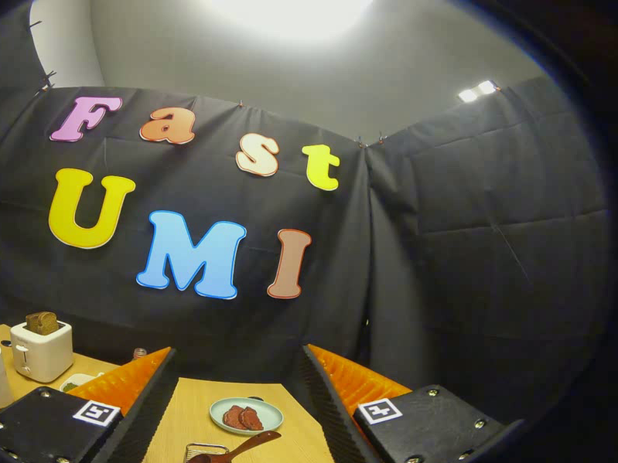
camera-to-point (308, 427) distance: 45.6 cm
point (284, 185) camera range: 103.9 cm
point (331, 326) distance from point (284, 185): 68.2 cm
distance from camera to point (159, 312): 67.1 cm
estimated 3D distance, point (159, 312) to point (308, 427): 62.9 cm
